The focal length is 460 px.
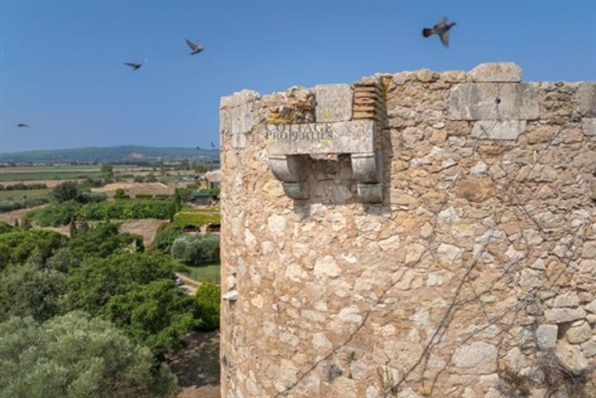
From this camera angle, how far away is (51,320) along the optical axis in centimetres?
1580

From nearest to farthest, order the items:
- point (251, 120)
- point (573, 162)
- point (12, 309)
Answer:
1. point (573, 162)
2. point (251, 120)
3. point (12, 309)

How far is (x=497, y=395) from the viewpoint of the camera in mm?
4055

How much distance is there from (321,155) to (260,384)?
2.63 m

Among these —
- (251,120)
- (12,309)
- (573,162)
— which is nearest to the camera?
(573,162)

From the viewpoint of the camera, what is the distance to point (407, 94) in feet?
13.1

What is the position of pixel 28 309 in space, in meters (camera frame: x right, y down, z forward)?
(-11.40, 4.67, 19.58)

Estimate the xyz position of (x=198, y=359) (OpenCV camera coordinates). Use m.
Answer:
(-4.86, 7.80, 22.55)

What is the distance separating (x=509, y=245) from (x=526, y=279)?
1.12 ft

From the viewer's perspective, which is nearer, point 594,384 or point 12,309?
point 594,384

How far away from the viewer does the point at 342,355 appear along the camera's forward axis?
436 cm

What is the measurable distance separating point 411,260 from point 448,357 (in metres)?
0.91

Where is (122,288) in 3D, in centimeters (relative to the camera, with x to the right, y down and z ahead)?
(-774, 395, 2036)

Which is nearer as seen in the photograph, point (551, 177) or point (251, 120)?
point (551, 177)

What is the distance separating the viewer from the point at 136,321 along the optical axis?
1805 cm

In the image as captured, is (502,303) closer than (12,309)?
Yes

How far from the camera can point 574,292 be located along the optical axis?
4020 millimetres

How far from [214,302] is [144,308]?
25.9 ft

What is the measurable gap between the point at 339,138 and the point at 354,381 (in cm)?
226

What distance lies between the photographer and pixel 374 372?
167 inches

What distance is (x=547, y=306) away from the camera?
402 centimetres

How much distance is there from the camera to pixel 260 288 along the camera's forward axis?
16.1ft

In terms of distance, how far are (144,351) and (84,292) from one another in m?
7.07
